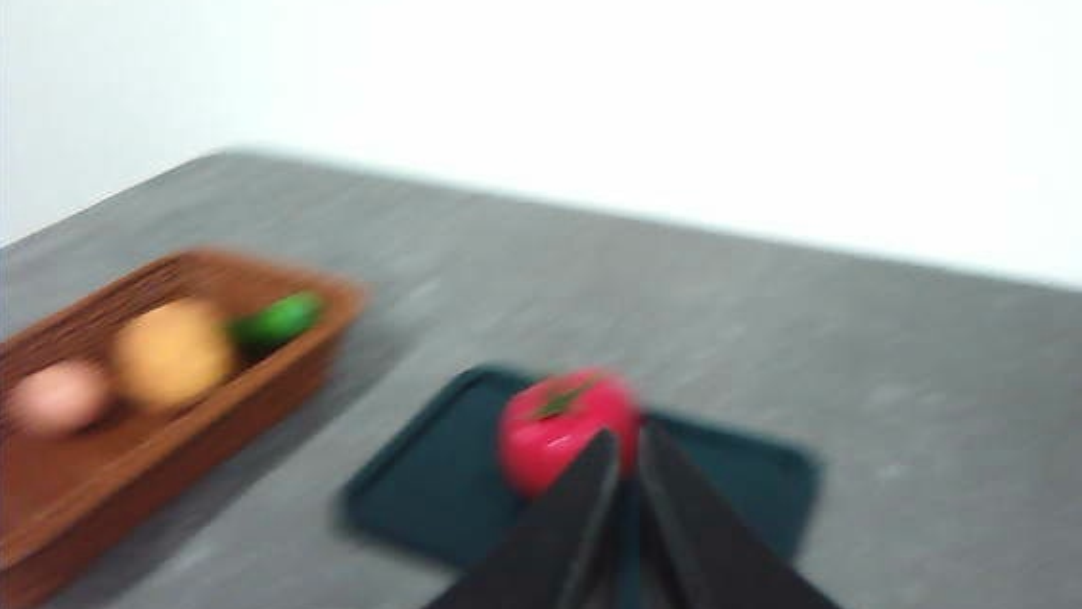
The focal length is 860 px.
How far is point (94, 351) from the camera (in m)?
0.622
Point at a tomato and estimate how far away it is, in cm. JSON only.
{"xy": [565, 429], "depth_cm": 48.6}
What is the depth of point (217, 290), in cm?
67.8
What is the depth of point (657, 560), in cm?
10.0
